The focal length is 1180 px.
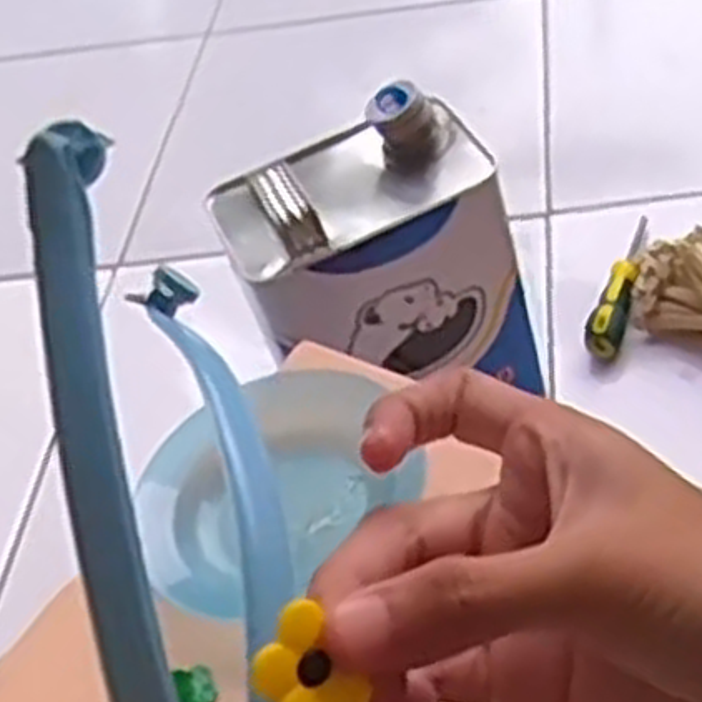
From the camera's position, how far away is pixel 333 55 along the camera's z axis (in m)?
1.369

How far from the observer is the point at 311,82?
1394 millimetres

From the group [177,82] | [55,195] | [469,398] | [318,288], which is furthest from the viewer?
[177,82]

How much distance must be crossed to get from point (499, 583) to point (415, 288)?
51.0cm

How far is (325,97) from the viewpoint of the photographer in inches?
55.27

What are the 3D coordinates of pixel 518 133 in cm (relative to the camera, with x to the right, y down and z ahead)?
(20.3, -26.5, 141.2)

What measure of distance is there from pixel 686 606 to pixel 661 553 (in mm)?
12

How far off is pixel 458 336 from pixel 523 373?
0.065 metres

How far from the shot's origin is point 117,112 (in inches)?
53.56

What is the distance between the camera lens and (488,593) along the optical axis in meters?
0.224

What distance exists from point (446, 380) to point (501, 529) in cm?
3.9

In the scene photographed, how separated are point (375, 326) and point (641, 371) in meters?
0.233

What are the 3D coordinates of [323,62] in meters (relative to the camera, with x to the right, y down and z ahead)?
(-0.032, -0.338, 1.379)

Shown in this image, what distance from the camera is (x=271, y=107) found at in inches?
55.92

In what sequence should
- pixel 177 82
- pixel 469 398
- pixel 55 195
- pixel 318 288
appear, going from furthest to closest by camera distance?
pixel 177 82 > pixel 318 288 > pixel 469 398 > pixel 55 195

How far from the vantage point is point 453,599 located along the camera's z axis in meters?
0.224

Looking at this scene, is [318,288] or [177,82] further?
[177,82]

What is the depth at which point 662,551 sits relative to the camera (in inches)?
9.01

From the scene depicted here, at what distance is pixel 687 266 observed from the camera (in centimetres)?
84.0

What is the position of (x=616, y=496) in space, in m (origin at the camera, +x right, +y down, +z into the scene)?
(0.055, 0.030, 0.243)

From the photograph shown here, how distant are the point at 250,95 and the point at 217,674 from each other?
1.001 meters

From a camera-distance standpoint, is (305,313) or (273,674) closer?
(273,674)

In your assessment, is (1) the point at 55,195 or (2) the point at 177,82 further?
(2) the point at 177,82
